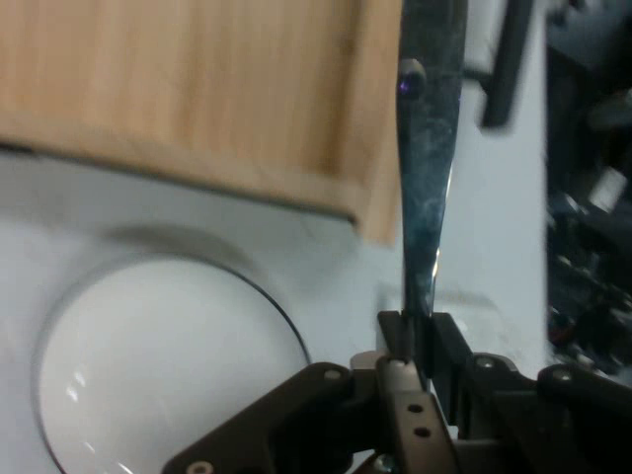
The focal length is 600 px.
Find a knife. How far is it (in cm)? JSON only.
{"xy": [427, 197], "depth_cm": 16.5}
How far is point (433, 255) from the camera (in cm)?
16.9
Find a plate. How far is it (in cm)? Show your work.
Pixel: (158, 365)
Edges: (45, 438), (250, 286)
Apparent size = √((250 − 45)² + (438 − 286)²) = 255 px
Physical size ≈ 16.1 cm
Distance from the camera = focal length × physical size / apparent size = 600 × 16.1 / 255 = 37.9 cm
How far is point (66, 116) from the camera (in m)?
0.38
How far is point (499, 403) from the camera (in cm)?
11.4
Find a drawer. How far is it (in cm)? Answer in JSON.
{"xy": [197, 89], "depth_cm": 37.8}
